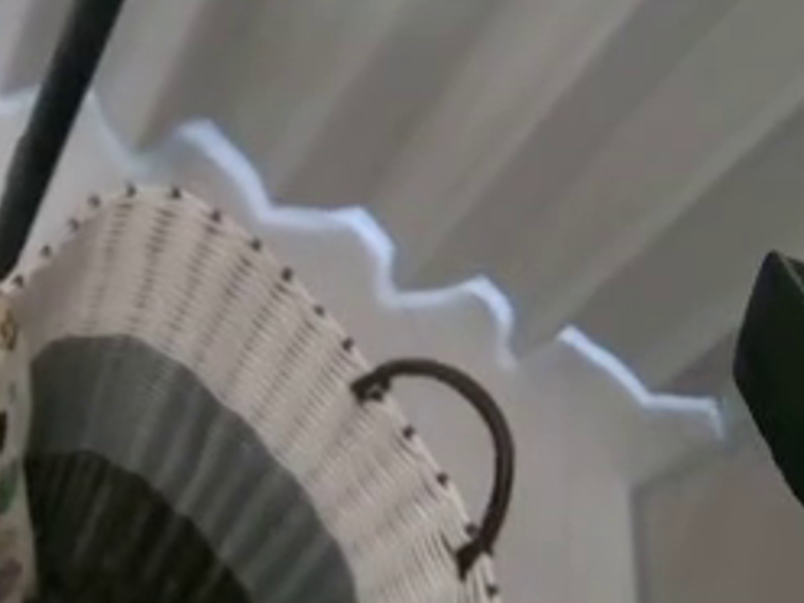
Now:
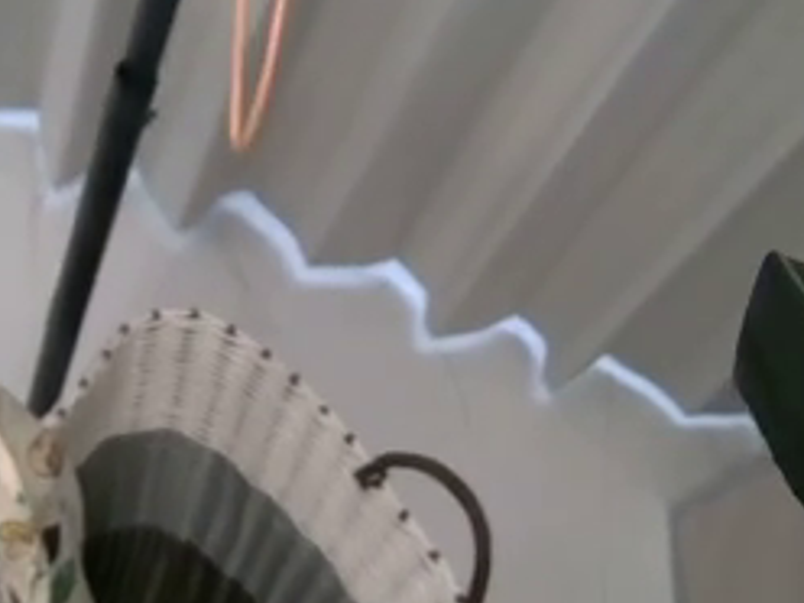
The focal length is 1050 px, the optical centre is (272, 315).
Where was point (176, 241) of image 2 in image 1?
[131, 165]
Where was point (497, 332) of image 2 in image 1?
[463, 292]
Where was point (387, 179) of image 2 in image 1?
[364, 114]
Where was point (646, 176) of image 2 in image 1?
[641, 128]
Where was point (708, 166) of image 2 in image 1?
[707, 121]
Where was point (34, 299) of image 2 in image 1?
out of view
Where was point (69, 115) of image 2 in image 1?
[23, 13]
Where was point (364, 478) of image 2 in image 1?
[362, 390]
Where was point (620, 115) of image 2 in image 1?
[623, 56]
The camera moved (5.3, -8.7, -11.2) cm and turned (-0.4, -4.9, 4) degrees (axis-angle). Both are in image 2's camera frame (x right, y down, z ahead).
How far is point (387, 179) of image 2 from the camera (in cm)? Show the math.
Match in image 1: (364, 114)
Lens distortion: small
Without the rotation = (364, 114) rotated by (0.4, 4.9, -4) degrees = (441, 95)
Disparity in y = 95 - 179 = -84 px
Pixels from centre = 95 - 315 = -220 px
Depth = (focal length × move down - pixels from centre × move ahead) / disparity = (1050 × (-8.7) - (-220) × (-11.2)) / (-84) = (-9135 - 2464) / (-84) = -11599 / (-84) = 138.1 cm
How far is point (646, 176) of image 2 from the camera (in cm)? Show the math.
Match in image 1: (641, 128)
Lens distortion: small
Without the rotation = (641, 128) rotated by (0.4, 4.9, -4) degrees = (731, 84)
Disparity in y = 84 - 176 = -92 px
Pixels from centre = 84 - 315 = -231 px
Depth = (focal length × move down - pixels from centre × move ahead) / disparity = (1050 × (-8.7) - (-231) × (-11.2)) / (-92) = (-9135 - 2587.2) / (-92) = -11722.2 / (-92) = 127.4 cm
